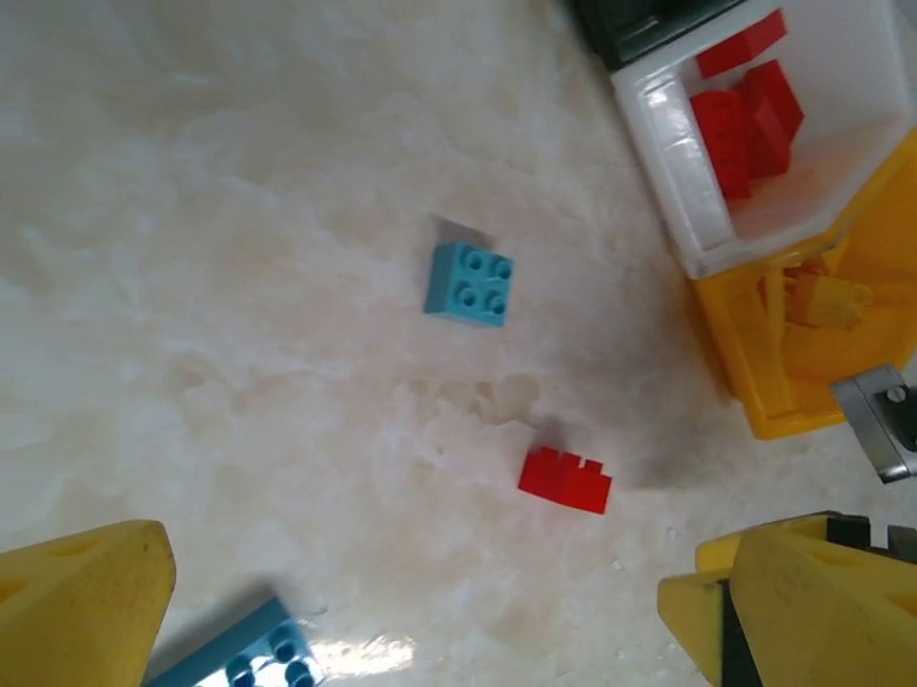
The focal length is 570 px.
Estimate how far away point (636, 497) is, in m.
0.34
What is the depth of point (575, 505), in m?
0.26
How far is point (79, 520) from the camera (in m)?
0.19
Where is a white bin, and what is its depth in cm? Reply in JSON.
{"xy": [674, 172], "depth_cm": 29.5}
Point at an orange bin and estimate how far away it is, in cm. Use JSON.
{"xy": [745, 358], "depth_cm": 33.4}
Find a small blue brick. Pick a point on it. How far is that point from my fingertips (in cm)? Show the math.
Where the fingertips would meet: pixel (453, 553), depth ≈ 9.4 cm
Small blue brick: pixel (469, 282), depth ≈ 24.5 cm
Forward = object depth - fingertip depth = 24.5 - 9.4 = 15.1 cm
Right of the fingertips ≈ 0.8 cm
Down from the fingertips ≈ -6.3 cm
Distance = sqrt(forward^2 + right^2 + down^2) = sqrt(15.1^2 + 0.8^2 + (-6.3)^2) = 16.4 cm
